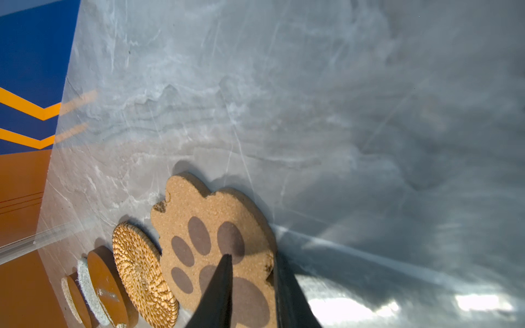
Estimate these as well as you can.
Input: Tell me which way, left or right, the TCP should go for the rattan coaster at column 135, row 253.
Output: That's left.
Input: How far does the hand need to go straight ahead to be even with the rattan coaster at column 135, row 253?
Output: That'd be 6.0 centimeters.
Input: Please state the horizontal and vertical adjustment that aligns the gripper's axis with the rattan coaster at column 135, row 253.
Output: It's 11.5 centimeters to the left and 6.9 centimeters down in the gripper's frame.
